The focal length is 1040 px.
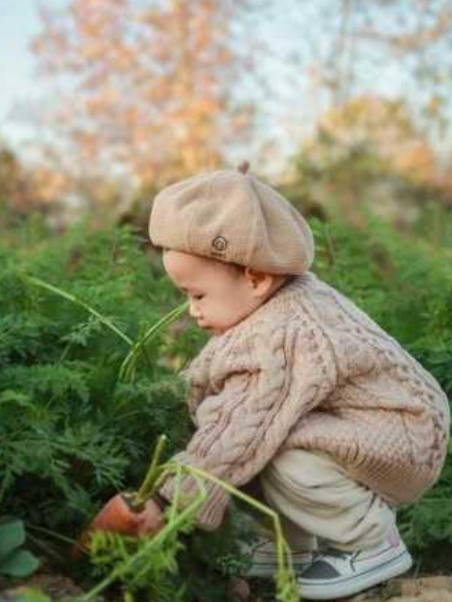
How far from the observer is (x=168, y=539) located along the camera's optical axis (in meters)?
2.66

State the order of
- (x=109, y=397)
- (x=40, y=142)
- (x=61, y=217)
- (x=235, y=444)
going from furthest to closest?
(x=40, y=142) > (x=61, y=217) > (x=109, y=397) > (x=235, y=444)

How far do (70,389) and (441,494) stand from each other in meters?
1.36

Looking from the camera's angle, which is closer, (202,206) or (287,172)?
(202,206)

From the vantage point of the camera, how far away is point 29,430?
301 centimetres

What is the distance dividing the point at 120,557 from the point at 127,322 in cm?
114

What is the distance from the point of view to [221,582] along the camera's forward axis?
304 cm

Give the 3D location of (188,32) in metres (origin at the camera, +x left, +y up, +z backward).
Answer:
(0.83, 6.03, -23.32)

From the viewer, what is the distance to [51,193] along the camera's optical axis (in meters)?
22.3

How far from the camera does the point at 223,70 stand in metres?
23.1

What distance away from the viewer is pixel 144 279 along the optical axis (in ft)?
15.7

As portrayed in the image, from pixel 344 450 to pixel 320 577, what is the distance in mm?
437

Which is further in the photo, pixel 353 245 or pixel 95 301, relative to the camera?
pixel 353 245

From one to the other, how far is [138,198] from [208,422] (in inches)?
308

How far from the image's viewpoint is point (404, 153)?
19.4 m

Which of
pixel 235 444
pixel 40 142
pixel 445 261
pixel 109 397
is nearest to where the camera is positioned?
pixel 235 444

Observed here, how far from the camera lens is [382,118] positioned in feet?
63.8

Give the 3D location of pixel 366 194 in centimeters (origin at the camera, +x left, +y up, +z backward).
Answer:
(-225, 171, -1670)

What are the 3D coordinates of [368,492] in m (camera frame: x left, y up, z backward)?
(-0.43, -0.58, -3.15)

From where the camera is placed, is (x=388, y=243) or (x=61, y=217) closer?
(x=388, y=243)

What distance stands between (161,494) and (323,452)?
51cm

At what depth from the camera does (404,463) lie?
3.06 m

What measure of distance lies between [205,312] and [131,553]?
76 centimetres
